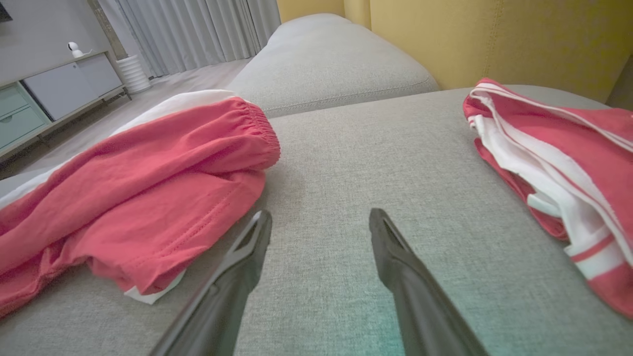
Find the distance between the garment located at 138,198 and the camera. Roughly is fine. 6 in
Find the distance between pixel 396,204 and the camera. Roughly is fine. 7 in
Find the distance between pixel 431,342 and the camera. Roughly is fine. 2 in
